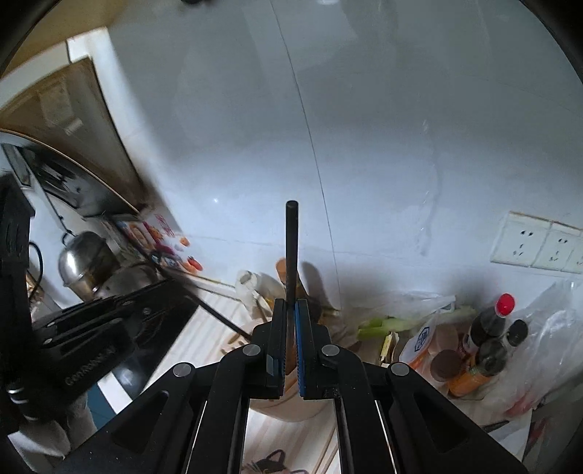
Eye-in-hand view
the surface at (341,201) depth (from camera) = 11.3 in.
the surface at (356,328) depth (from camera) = 16.1 in.
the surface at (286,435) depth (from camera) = 12.8 in.
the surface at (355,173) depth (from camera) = 9.8 in.
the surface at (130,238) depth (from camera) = 30.2 in.
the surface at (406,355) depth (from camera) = 10.0 in.
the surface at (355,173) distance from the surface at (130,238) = 35.5 in.
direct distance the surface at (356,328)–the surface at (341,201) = 10.2 in.
